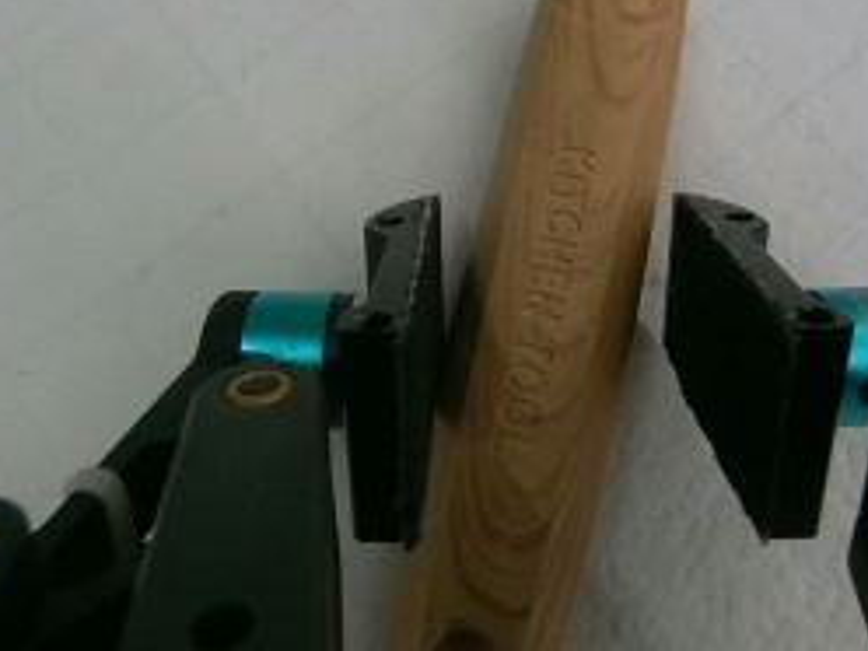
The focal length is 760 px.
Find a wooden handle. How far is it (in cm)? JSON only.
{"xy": [547, 295], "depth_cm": 9.0}
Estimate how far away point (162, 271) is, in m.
0.110
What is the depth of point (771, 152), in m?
0.116
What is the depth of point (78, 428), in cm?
10.3
